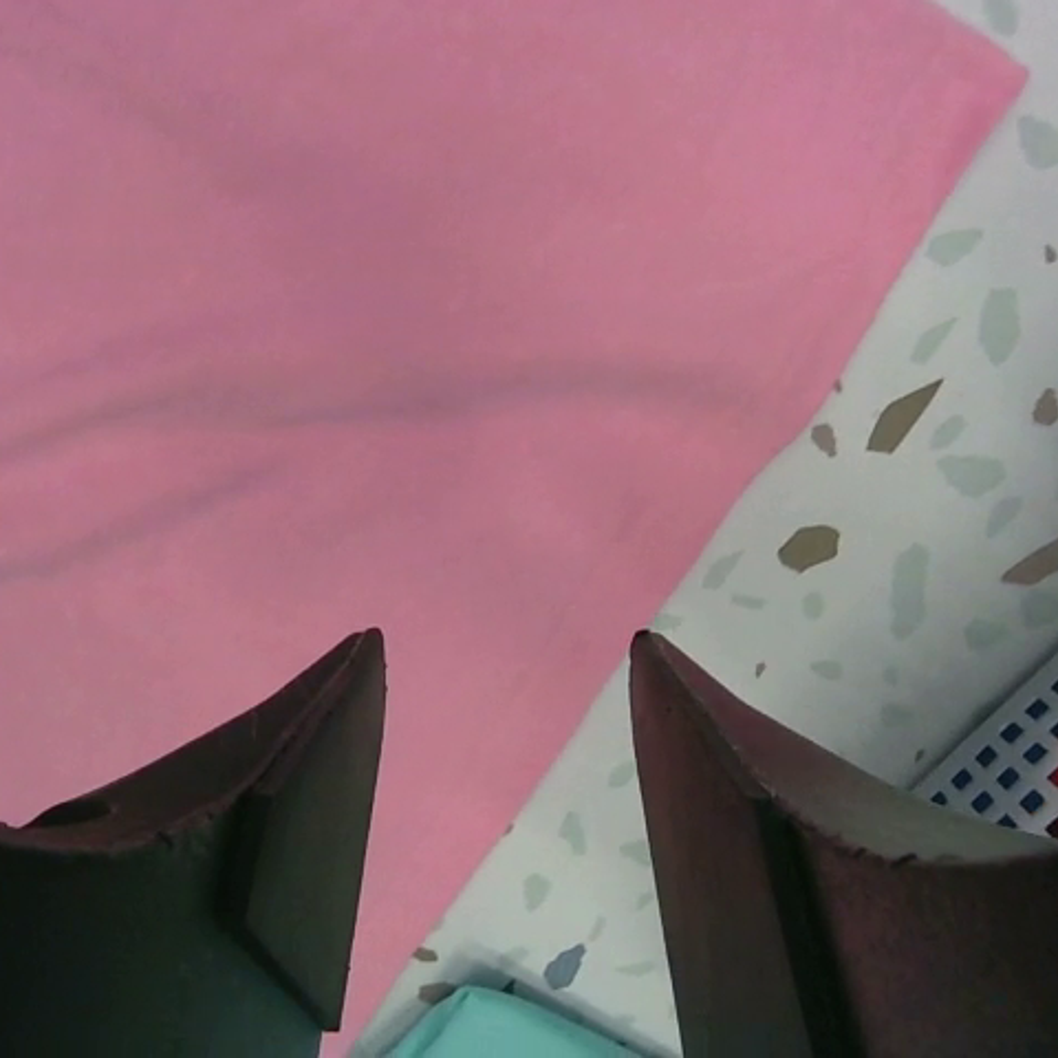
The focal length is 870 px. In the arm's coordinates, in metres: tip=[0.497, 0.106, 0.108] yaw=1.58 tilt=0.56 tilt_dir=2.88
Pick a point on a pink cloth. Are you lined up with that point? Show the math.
Pink cloth: pixel (239, 331)
Where the gripper would land: (453, 494)
Error right in the image ≈ -0.053 m
Error up in the image ≈ 0.044 m
Image right, in the arm's axes = (cos(yaw), sin(yaw)) = (cos(1.58), sin(1.58)) = (-0.009, 1.000)
Image up, in the arm's axes = (-sin(yaw), cos(yaw)) = (-1.000, -0.009)
Move = error right × image right + error up × image up = -0.053 × (-0.009, 1.000) + 0.044 × (-1.000, -0.009) = (-0.044, -0.053) m
Target = tip + move = (0.497, 0.106) + (-0.044, -0.053) = (0.453, 0.053) m
Length of the move = √((-0.044)² + (-0.053)²) = 0.069 m
Lined up (within 0.02 m)? 0.069 ≥ 0.02, so no
